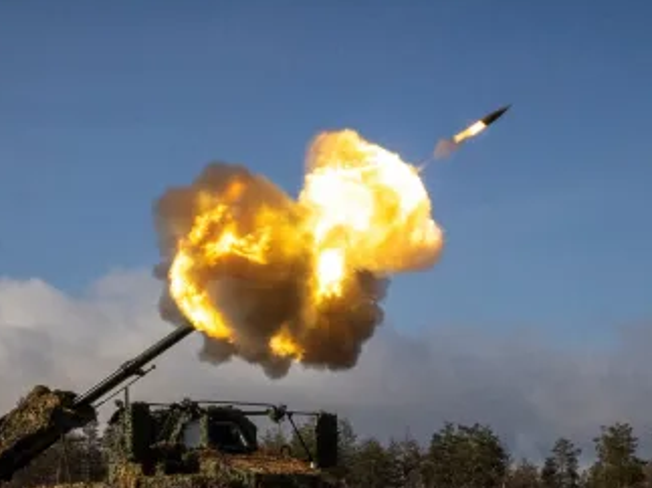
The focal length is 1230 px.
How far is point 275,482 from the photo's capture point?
50.5 ft

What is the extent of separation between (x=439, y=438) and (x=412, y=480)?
507 inches

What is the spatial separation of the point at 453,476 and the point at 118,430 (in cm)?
5389

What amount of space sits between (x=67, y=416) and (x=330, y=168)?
5.91 meters

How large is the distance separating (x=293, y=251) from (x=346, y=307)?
1159 millimetres

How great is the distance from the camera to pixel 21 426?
66.3 feet

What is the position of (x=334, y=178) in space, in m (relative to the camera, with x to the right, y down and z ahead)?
(0.12, -0.98, 18.47)

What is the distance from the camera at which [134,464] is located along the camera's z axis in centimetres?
1654

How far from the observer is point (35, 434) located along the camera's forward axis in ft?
65.8

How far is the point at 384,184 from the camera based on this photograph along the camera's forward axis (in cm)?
1809

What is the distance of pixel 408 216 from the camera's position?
18038 mm

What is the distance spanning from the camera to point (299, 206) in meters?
18.6

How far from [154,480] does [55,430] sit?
4.56 meters

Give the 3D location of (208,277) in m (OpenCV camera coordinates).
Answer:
(-1.73, 0.50, 18.22)

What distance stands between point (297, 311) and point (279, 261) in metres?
0.80

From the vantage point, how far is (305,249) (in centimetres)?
1835

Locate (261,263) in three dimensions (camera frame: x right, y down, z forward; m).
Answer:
(-0.95, 0.29, 18.16)

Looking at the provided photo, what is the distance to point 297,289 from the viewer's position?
1819 cm
